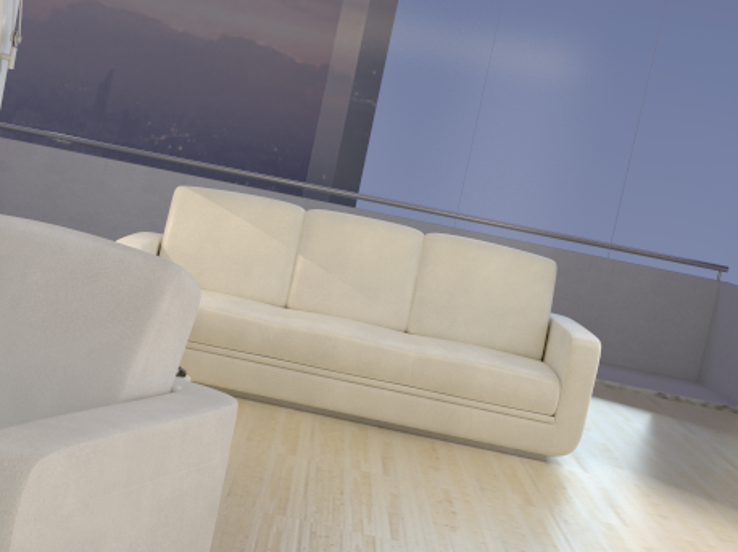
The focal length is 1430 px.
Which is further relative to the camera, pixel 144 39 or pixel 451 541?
pixel 144 39

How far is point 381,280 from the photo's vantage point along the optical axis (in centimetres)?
676

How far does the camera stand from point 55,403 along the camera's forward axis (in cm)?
280

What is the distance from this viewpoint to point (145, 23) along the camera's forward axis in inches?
567

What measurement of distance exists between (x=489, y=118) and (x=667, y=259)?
1.46m

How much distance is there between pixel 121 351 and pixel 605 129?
6889 mm

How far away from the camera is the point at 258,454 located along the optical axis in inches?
205

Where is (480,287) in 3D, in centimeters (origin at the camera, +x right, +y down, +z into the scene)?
(52, 5, 679)

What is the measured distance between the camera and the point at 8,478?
86.7 inches

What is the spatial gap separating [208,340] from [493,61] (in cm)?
379

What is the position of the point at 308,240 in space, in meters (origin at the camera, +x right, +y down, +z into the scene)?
(-0.29, -0.17, 6.80)

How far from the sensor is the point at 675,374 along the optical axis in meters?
9.45

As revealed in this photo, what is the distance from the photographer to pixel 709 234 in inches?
369

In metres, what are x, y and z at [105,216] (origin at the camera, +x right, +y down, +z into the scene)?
(-1.94, -0.44, 10.41)

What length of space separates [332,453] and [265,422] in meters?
0.43

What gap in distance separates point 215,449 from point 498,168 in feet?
21.7

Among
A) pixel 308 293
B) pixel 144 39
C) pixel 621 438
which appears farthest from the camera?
pixel 144 39

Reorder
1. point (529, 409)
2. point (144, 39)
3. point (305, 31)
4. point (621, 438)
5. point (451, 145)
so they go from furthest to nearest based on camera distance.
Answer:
point (305, 31), point (144, 39), point (451, 145), point (621, 438), point (529, 409)

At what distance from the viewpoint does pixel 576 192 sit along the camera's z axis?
934 cm

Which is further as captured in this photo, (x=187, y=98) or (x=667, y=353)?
(x=187, y=98)

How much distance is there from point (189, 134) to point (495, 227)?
638 centimetres

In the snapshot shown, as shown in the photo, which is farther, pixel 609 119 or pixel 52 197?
pixel 52 197

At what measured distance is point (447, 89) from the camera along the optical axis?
365 inches
